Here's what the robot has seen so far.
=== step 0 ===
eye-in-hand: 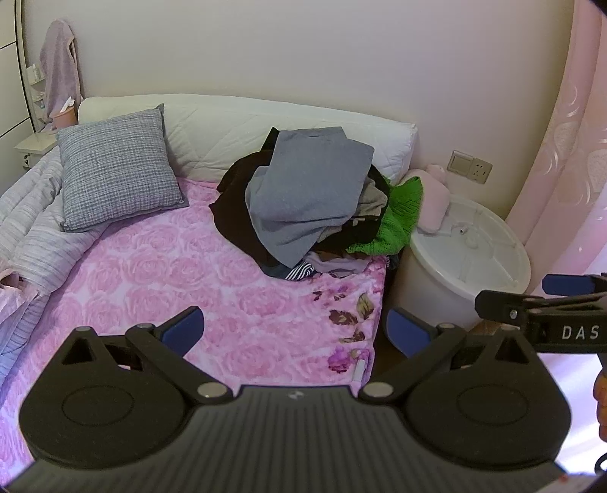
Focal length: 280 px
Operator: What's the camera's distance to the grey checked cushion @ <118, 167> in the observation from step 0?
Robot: About 67.3 cm.
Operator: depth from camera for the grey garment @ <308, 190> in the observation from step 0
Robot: About 61.4 cm.
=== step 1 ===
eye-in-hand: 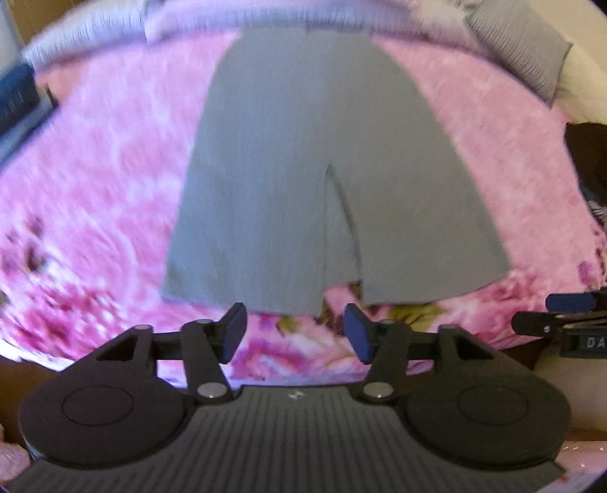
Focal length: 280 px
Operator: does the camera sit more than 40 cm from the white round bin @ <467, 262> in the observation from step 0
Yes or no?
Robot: Yes.
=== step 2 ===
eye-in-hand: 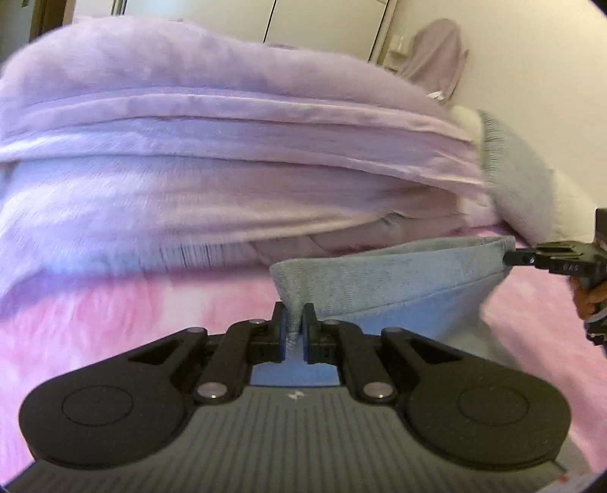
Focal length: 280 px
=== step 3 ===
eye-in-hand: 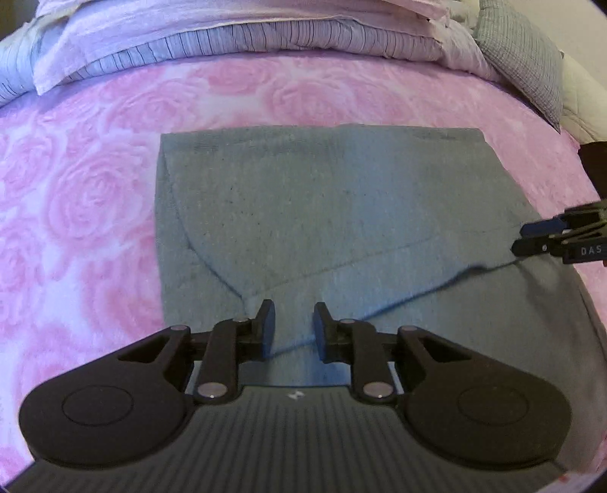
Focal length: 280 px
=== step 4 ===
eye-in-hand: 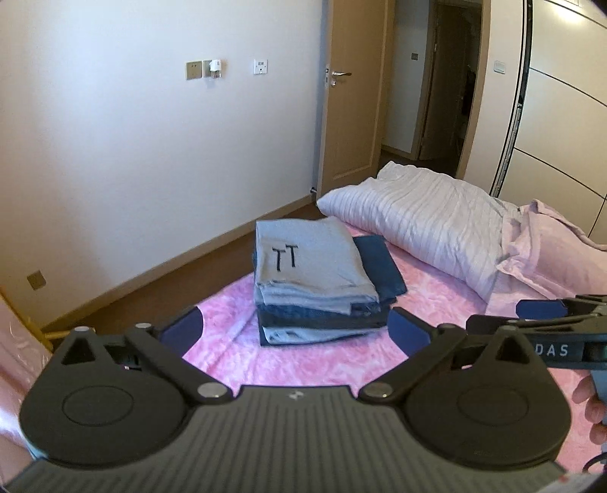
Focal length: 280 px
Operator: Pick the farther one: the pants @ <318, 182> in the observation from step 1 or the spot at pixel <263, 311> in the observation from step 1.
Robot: The pants @ <318, 182> in the observation from step 1.
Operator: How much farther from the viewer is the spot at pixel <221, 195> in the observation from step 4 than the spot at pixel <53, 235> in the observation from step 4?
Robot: About 68.8 cm.
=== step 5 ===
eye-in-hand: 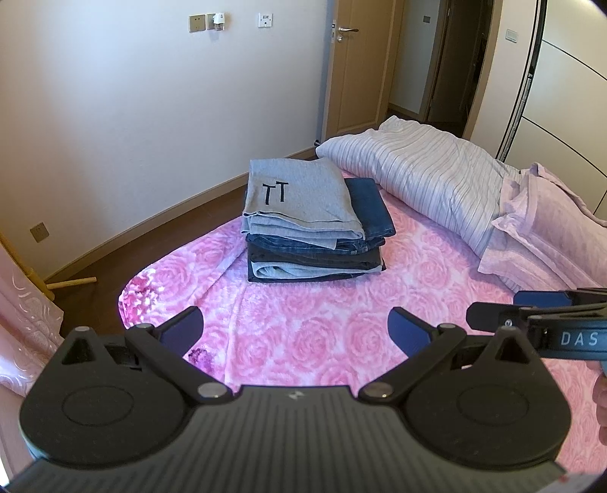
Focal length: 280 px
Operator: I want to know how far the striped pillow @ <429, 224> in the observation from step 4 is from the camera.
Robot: About 82.9 cm.
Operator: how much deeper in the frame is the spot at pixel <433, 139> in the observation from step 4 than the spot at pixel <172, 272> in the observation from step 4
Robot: About 203.6 cm.
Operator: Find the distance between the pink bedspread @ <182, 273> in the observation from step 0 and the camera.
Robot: About 67.1 cm.
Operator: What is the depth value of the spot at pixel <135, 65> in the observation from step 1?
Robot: About 51.0 cm.
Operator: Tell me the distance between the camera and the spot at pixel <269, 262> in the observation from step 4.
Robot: About 56.7 cm.
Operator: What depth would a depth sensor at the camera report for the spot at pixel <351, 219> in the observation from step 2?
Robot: About 35.2 cm.
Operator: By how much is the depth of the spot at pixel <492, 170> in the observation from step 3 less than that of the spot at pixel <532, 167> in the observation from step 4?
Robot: 126.6 cm.
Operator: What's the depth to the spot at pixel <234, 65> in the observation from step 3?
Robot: About 33.4 cm.
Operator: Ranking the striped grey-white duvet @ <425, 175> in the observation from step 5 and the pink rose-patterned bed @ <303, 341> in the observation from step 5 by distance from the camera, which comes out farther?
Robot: The striped grey-white duvet.
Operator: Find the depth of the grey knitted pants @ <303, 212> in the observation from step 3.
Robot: About 21.7 cm.
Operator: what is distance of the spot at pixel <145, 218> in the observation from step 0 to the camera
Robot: About 80.2 cm.
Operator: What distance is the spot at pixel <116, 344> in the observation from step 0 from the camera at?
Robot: About 8.0 cm.
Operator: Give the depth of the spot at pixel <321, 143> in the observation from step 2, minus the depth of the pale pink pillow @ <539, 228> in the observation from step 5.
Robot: -25.9 cm.
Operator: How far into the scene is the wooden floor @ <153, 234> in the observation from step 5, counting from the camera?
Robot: About 149.7 cm.
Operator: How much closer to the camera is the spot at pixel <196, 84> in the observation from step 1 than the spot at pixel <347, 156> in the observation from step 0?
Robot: 17.5 cm.
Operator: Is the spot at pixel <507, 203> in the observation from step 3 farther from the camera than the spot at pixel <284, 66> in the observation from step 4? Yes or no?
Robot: No.
